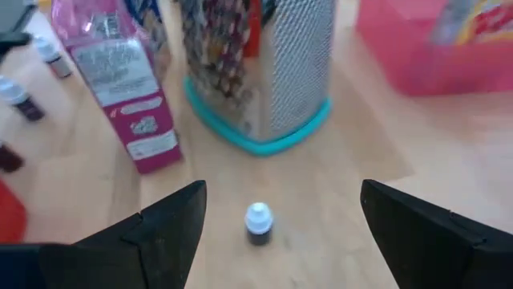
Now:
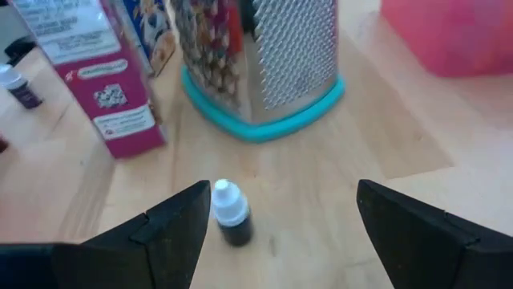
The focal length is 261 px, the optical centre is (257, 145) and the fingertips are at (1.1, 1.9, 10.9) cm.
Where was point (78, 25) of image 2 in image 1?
[128, 75]
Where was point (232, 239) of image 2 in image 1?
[255, 241]
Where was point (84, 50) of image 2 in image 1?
[129, 93]
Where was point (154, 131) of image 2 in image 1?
[176, 150]
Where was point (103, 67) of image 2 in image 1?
[141, 104]
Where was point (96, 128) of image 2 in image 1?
[126, 150]
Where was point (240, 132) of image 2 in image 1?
[250, 149]
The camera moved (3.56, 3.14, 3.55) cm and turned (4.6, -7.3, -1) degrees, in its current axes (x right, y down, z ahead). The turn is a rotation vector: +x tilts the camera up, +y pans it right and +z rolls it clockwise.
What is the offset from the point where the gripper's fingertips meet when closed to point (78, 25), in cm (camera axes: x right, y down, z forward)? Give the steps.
In image 1: (128, 75)
Lens distortion: small
Without the rotation = (128, 75) rotated by (-4.6, 7.3, 1) degrees = (170, 98)
Shift in x = 170 - 78 = 92 px
Pixels from centre = 170 - 257 = -87 px
Depth = (focal length * move right - pixels from centre * move ahead) / shift = (261 * 3.56 - (-87) * 3.55) / 92 = (929.16 - (-308.85)) / 92 = 1238.01 / 92 = 13.5 cm
Right of the camera ~ -9.4 cm
Down from the camera ~ -6.3 cm
From the fingertips = (right, down, depth) - fingertips = (-9.4, -6.3, 13.5) - (1.1, 1.9, 10.9) = (-10.5, -8.2, 2.6) cm
Between the fingers? no
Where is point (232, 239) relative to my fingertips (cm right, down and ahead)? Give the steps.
In image 1: (255, 241)
Lens distortion: small
Without the rotation = (255, 241) rotated by (-4.6, 7.3, 1) degrees = (287, 267)
Shift in x = 287 - 232 = 55 px
Pixels from centre = 287 - 257 = 30 px
Depth = (focal length * move right - pixels from centre * move ahead) / shift = (261 * 3.56 - 30 * 3.55) / 55 = (929.16 - 106.5) / 55 = 822.66 / 55 = 15.0 cm
Right of the camera = (x - centre x) * depth / focal length = (232 - 257) * 15.0 / 261 = -1.4 cm
Down from the camera = (y - centre y) * depth / focal length = (239 - 145) * 15.0 / 261 = 5.4 cm
From the fingertips = (right, down, depth) - fingertips = (-1.4, 5.4, 15.0) - (1.1, 1.9, 10.9) = (-2.5, 3.5, 4.1) cm
Between the fingers? no
